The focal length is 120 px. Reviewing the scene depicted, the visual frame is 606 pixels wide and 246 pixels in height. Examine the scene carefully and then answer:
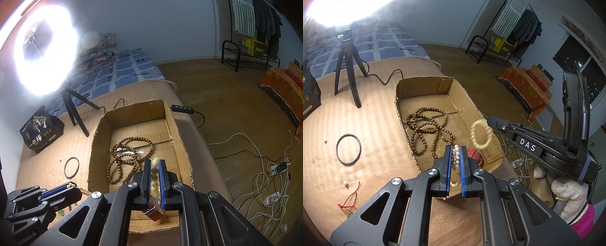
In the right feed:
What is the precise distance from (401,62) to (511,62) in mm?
3058

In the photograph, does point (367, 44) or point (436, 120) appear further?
point (367, 44)

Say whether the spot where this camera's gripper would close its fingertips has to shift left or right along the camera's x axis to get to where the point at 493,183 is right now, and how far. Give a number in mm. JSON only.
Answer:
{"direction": "right", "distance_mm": 26}

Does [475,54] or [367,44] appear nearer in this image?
[367,44]

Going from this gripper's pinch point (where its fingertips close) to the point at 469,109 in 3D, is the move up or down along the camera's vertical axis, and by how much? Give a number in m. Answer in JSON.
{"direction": "up", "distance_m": 0.059}

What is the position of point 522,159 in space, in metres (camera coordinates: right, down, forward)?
(0.519, 0.311, 0.756)

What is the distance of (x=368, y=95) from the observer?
0.841ft

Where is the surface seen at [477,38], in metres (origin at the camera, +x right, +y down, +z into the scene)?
(0.388, -1.356, 1.591)

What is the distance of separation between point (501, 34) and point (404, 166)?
2039 mm

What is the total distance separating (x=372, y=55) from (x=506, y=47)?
6.719ft

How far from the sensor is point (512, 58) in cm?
227.1

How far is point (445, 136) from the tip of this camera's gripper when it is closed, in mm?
142

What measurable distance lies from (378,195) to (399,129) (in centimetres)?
21.0

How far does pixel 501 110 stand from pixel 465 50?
4.326ft

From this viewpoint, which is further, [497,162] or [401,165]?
[497,162]

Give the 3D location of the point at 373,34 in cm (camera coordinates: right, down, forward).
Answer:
(-58.7, -61.4, 51.8)

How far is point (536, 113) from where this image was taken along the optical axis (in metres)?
1.157

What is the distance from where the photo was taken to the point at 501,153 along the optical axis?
232 millimetres

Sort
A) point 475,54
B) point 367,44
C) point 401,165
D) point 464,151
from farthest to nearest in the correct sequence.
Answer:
point 475,54 → point 367,44 → point 401,165 → point 464,151

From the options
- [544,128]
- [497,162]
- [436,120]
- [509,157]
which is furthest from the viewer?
[544,128]

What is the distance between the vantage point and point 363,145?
7.26 inches

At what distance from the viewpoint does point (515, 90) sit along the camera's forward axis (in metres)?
1.345

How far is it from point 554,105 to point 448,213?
10.613ft

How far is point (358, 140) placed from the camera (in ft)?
0.603

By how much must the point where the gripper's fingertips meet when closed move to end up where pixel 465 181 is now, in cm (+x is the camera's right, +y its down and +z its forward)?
(0.7, 0.8, -5.8)

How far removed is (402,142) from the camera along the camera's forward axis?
0.748ft

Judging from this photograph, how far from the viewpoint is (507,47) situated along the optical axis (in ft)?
5.419
